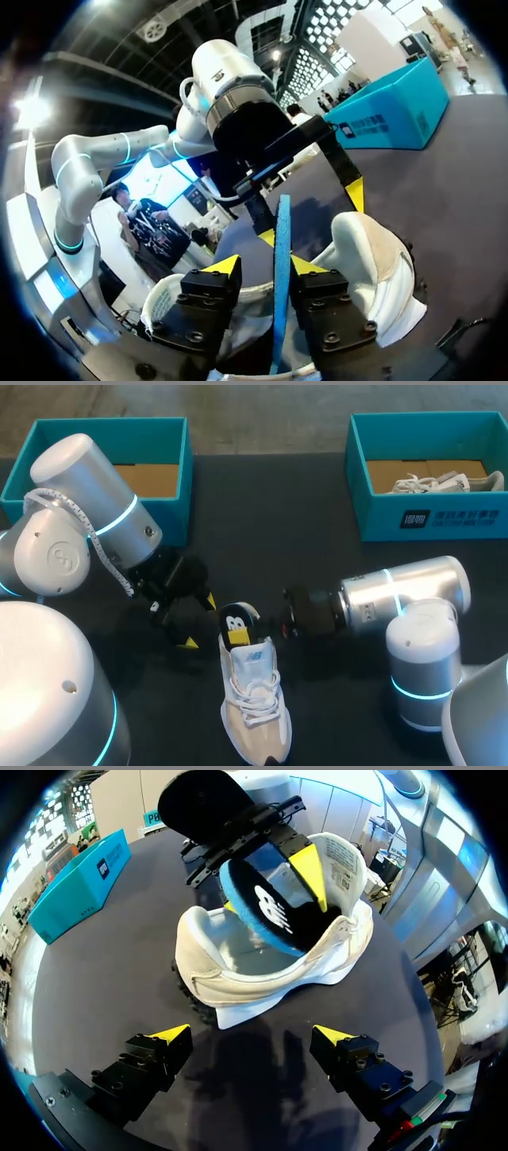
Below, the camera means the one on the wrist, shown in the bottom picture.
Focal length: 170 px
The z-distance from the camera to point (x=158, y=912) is 0.261 metres.
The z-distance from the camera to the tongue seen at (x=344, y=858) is 0.094 metres.
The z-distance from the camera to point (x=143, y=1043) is 0.063 metres.
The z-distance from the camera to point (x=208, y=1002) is 0.128 metres.
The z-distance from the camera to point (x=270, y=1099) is 0.138 metres.
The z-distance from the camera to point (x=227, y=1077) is 0.149 metres.
